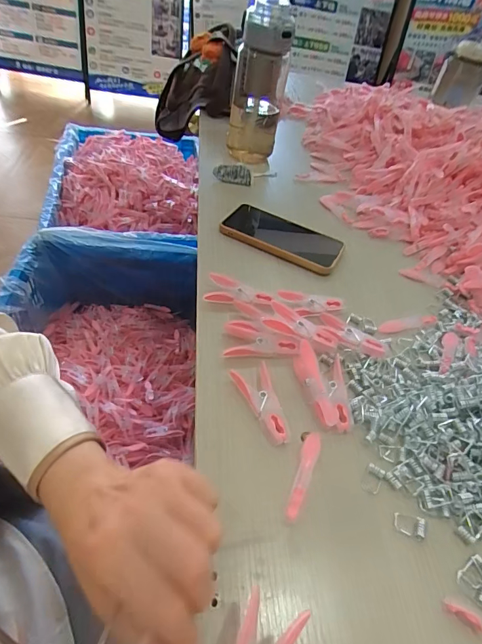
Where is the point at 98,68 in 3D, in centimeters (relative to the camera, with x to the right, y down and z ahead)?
(-81.5, -144.1, 230.2)

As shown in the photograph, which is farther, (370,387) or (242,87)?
(242,87)

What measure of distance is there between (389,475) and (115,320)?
0.859 m

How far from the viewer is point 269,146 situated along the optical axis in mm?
672

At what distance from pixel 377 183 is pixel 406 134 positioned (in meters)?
0.117

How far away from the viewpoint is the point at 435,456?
0.329 metres

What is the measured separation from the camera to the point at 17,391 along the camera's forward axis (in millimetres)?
300

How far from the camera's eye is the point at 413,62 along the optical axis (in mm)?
2187

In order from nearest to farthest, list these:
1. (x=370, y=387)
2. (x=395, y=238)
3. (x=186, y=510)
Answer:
(x=186, y=510) < (x=370, y=387) < (x=395, y=238)

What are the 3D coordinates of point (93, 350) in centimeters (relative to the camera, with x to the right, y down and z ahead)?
(-34.5, 6.6, 92.5)

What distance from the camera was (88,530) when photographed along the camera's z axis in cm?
20.8

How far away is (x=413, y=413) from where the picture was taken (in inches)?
13.69

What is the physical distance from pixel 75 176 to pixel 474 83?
1151 millimetres

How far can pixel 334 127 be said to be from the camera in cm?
78.7

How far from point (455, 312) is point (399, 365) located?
0.131 metres

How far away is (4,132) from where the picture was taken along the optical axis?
2023 mm

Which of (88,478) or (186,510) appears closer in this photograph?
(186,510)

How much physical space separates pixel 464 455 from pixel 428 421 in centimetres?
3.7

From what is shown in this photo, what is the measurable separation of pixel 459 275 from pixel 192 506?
471mm

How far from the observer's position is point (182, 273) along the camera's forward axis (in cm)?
103.6

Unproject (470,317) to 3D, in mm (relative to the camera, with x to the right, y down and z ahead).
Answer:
(270, -5, 464)

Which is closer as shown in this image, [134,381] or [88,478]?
[88,478]

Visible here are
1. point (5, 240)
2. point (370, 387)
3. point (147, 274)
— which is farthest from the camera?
point (5, 240)
